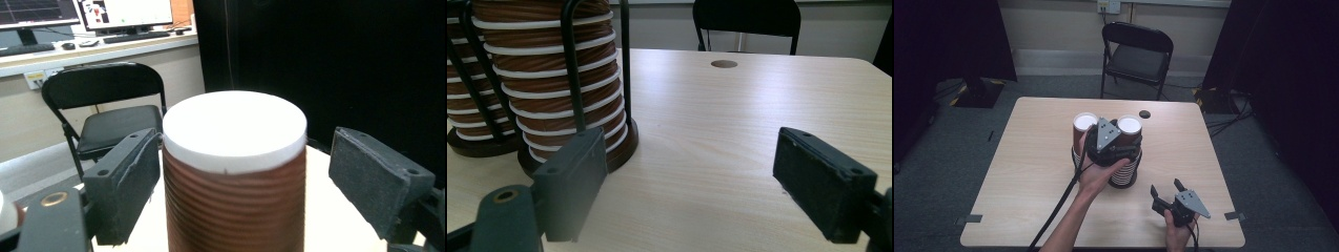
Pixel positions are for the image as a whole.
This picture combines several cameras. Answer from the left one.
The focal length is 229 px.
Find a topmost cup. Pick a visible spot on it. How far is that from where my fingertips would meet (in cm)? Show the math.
Where the fingertips would meet: pixel (242, 141), depth ≈ 11.4 cm
Topmost cup: pixel (234, 170), depth ≈ 8.5 cm
Forward = object depth − fingertip depth = 8.5 − 11.4 = -2.9 cm
Right of the fingertips ≈ -0.5 cm
Down from the fingertips ≈ 0.9 cm
Straight-line distance = √(forward² + right² + down²) = √((-2.9)² + (-0.5)² + 0.9²) = 3.1 cm
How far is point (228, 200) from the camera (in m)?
0.09
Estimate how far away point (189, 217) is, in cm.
9.8
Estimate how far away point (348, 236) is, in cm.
32.2
